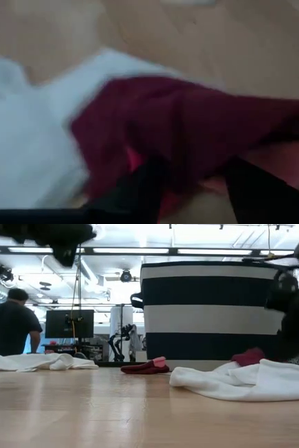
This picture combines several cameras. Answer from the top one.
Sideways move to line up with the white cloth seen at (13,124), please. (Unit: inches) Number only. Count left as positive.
+5.0
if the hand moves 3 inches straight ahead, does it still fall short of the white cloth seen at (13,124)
No.
